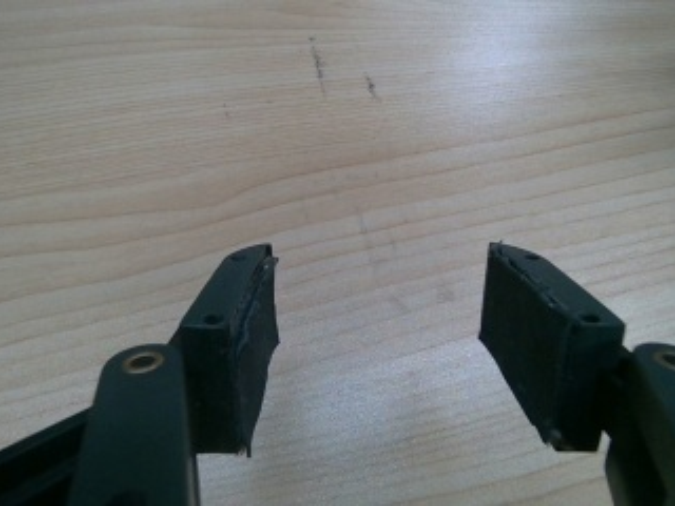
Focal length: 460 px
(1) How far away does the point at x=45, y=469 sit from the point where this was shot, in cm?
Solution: 6.2 cm
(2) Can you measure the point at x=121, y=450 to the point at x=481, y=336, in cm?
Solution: 8.7 cm
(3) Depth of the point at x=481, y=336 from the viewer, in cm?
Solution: 11.4 cm
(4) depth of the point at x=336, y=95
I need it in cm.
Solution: 19.9 cm
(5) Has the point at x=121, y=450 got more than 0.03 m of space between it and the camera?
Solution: Yes
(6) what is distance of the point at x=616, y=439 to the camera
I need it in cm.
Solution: 7.0 cm
